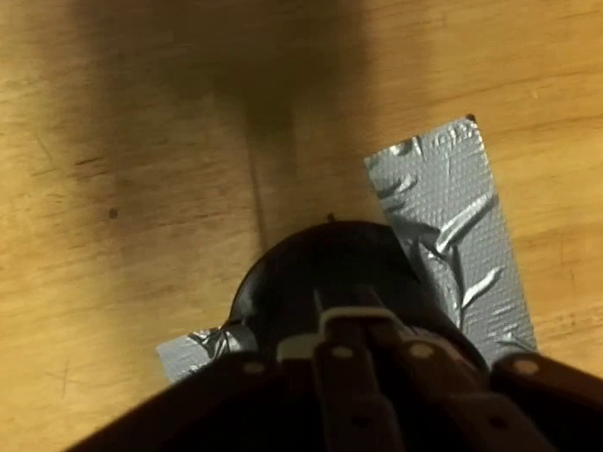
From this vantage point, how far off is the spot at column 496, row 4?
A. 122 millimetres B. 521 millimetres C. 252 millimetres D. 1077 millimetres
C.
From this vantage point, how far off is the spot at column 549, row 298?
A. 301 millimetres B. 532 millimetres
A.
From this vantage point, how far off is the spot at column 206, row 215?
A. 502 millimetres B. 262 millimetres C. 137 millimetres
B.
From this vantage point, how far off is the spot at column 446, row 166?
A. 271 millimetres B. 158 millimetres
A.
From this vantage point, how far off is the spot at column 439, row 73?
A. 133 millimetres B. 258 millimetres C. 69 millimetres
B.
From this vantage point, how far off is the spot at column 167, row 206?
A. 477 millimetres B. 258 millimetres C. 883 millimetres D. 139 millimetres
B.
